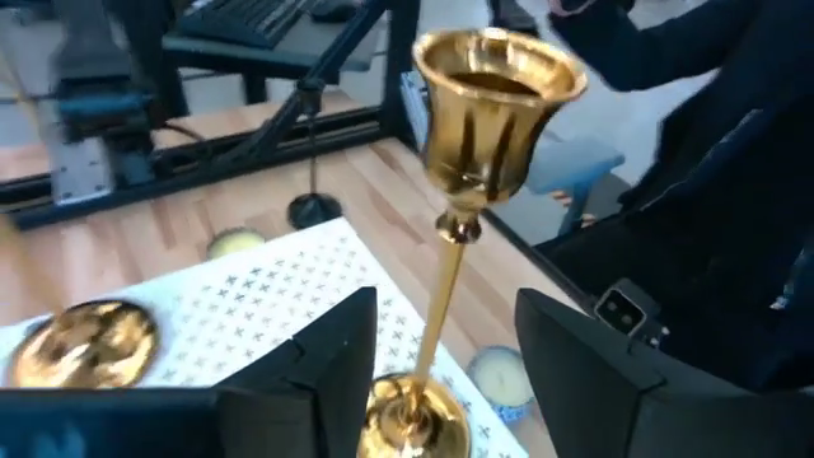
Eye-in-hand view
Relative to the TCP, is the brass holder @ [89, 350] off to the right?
No.
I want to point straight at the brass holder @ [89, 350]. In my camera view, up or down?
Down, in the image.
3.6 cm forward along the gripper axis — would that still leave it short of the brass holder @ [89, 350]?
Yes.
